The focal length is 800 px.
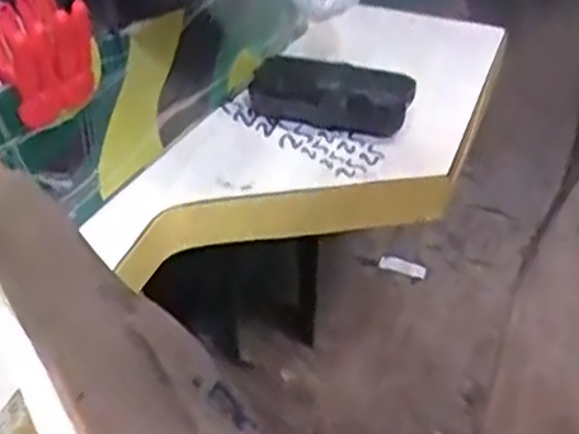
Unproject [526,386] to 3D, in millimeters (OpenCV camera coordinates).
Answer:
(378, 271, 1268)

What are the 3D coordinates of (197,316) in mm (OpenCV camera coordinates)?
(-138, 149, 1197)

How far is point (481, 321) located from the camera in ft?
4.224

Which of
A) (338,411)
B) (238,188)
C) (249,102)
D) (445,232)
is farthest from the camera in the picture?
(445,232)

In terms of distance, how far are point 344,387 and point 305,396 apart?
0.065 metres

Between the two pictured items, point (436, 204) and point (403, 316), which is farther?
point (403, 316)

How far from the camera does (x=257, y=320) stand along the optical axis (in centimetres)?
124.0

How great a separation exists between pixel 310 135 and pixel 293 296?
0.730 m

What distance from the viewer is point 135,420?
111 mm

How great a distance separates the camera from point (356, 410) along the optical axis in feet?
4.119

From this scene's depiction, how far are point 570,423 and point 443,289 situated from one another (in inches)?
11.37

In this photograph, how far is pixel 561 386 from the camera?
1252 millimetres

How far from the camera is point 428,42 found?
0.602 meters

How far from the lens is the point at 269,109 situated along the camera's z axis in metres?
0.562

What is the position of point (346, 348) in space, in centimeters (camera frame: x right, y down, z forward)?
(9.3, 21.5, 130.5)

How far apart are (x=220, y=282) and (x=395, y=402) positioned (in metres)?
0.343

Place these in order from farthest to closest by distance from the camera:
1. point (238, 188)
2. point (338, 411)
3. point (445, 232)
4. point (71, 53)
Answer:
point (445, 232) > point (338, 411) > point (238, 188) > point (71, 53)

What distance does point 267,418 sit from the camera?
1.182 metres

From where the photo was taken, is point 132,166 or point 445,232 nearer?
point 132,166

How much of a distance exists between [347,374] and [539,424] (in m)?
0.312

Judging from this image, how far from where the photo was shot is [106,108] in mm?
459

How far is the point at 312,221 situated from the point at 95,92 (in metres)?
0.156
